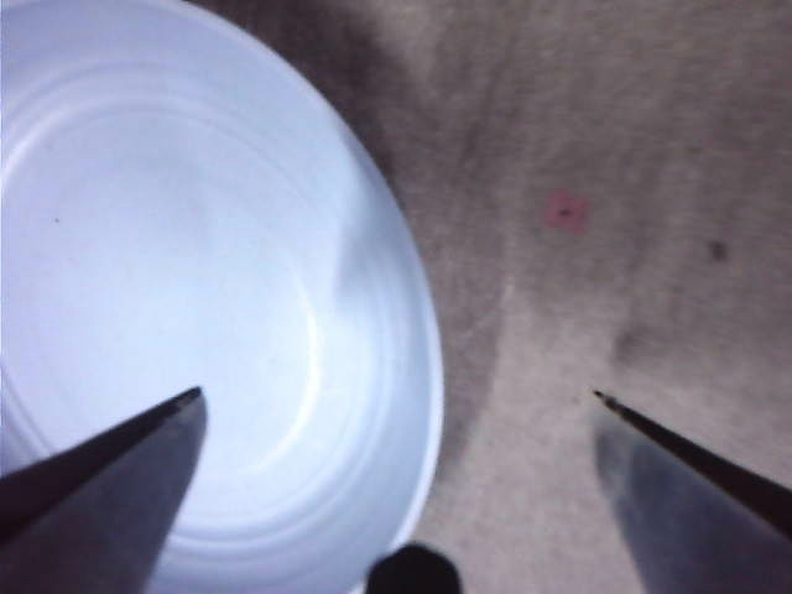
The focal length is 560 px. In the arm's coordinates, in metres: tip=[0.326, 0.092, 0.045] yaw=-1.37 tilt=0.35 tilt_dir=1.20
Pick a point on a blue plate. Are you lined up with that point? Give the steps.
Blue plate: pixel (186, 249)
Where the gripper would land: (426, 377)
Offset right in the picture ≈ -0.086 m
Offset up in the picture ≈ 0.030 m
Picture right, in the arm's axes = (cos(yaw), sin(yaw)) = (cos(-1.37), sin(-1.37)) = (0.199, -0.980)
Picture up, in the arm's axes = (-sin(yaw), cos(yaw)) = (0.980, 0.199)
Move = offset right · picture right + offset up · picture up = -0.086 · (0.199, -0.980) + 0.030 · (0.980, 0.199) = (0.012, 0.090) m
Target = tip + move = (0.326, 0.092) + (0.012, 0.090) = (0.338, 0.182) m
Distance to move = √(0.012² + 0.090²) = 0.091 m
Lined up (within 0.02 m)? 0.091 ≥ 0.02, so no
